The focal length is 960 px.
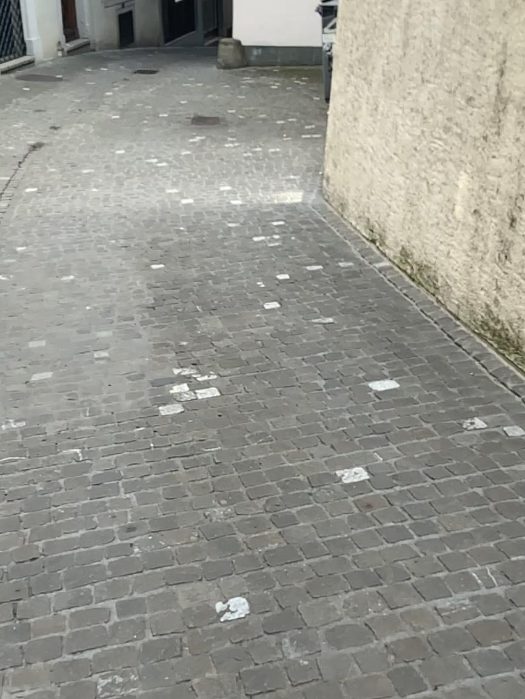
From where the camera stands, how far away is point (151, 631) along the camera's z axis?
2496 millimetres

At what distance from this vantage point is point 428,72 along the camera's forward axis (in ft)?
16.3

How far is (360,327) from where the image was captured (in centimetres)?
469

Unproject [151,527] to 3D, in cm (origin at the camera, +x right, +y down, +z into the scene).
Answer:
(-35, 56, 303)

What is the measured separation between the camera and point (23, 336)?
4926 millimetres

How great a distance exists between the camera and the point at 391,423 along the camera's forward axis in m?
3.66

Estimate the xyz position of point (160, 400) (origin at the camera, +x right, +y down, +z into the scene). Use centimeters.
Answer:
(-42, 21, 403)

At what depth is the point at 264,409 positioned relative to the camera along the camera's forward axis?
387 cm

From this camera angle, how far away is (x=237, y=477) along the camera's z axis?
3.32 metres

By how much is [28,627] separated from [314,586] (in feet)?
2.54

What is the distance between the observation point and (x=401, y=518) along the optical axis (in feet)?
9.79

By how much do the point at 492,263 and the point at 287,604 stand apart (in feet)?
7.31

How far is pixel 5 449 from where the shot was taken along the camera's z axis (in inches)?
145

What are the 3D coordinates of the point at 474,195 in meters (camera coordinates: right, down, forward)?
(0.98, -0.71, 4.45)
